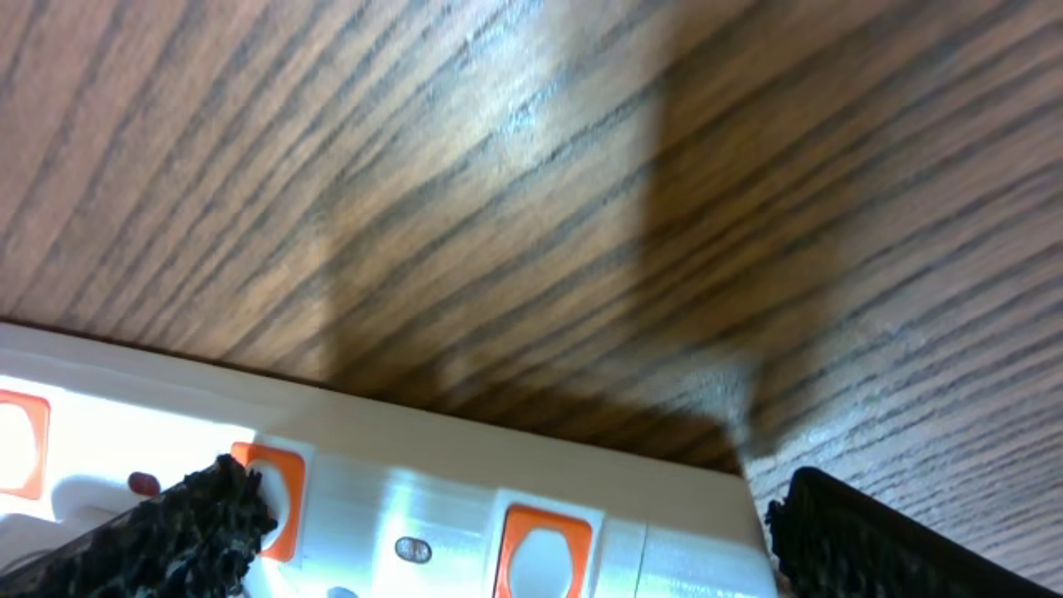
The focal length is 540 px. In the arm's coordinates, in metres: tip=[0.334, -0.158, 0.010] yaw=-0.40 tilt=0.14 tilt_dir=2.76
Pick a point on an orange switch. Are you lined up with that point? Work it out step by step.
Orange switch: at (543, 555)
Going straight down, the gripper lands at: (526, 494)
Gap right in the picture ≈ 0.004 m
Gap up in the picture ≈ -0.008 m
Picture right, in the arm's axes = (cos(yaw), sin(yaw)) = (cos(-0.40), sin(-0.40)) = (0.921, -0.389)
Picture up, in the arm's axes = (-sin(yaw), cos(yaw)) = (0.389, 0.921)
Move = gap right × picture right + gap up × picture up = 0.004 × (0.921, -0.389) + (-0.008) × (0.389, 0.921) = (0.001, -0.009) m
Goal = tip + move = (0.334, -0.158) + (0.001, -0.009) = (0.335, -0.167) m
Distance to move = √(0.001² + (-0.009)²) = 0.009 m
Lined up (within 0.02 m)? 0.009 < 0.02, so yes
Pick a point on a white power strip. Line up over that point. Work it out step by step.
White power strip: at (434, 505)
Going straight down, the gripper lands at: (526, 494)
Gap right in the picture ≈ -0.016 m
Gap up in the picture ≈ -0.001 m
Picture right, in the arm's axes = (cos(yaw), sin(yaw)) = (cos(-0.40), sin(-0.40)) = (0.921, -0.389)
Picture up, in the arm's axes = (-sin(yaw), cos(yaw)) = (0.389, 0.921)
Move = gap right × picture right + gap up × picture up = -0.016 × (0.921, -0.389) + (-0.001) × (0.389, 0.921) = (-0.015, 0.005) m
Goal = tip + move = (0.334, -0.158) + (-0.015, 0.005) = (0.319, -0.153) m
Distance to move = √((-0.015)² + 0.005²) = 0.016 m
Lined up before moving (within 0.02 m)? 0.016 < 0.02, so yes
